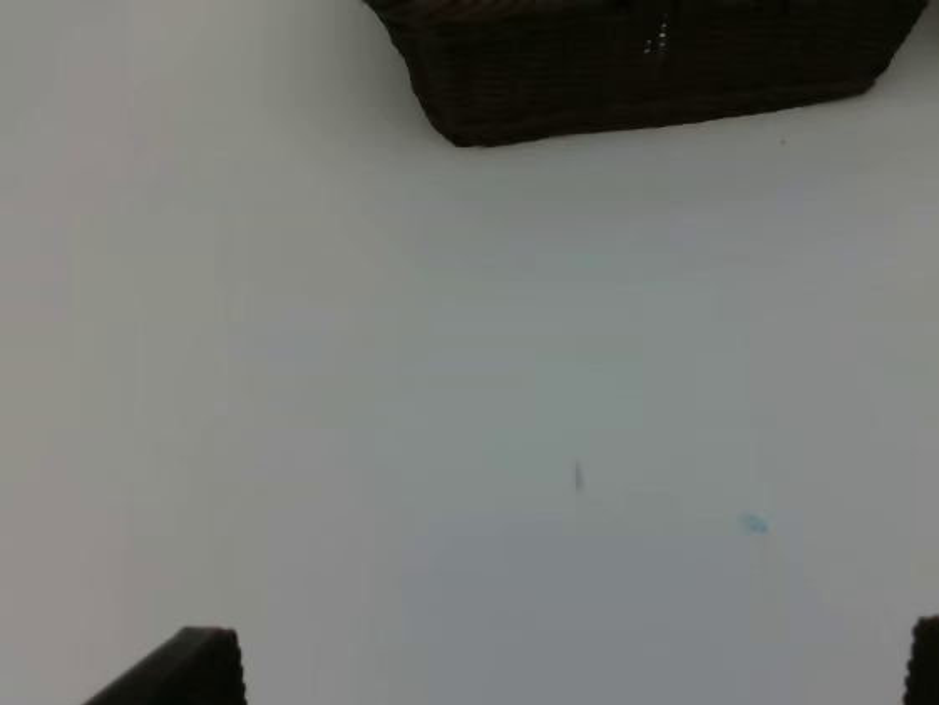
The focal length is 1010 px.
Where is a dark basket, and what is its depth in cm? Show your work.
Location: (655, 66)
Edges: (409, 73), (881, 73)
Size in the image = 881 - 409 = 472 px
True size ≈ 24.7 cm
Depth = focal length * true size / size in the image = 1010 * 24.7 / 472 = 52.9 cm
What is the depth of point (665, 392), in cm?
44.0
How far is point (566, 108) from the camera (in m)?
0.510
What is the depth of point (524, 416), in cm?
43.3
